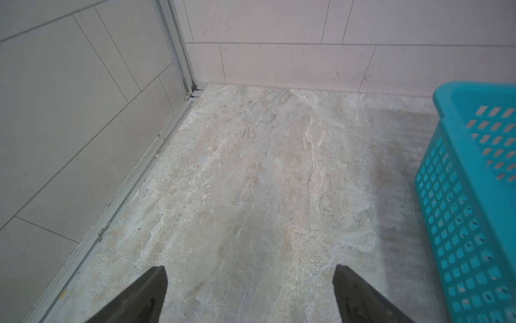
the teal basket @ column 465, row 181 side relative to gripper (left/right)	right
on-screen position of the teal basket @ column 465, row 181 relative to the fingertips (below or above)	above
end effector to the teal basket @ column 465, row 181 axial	0.046 m
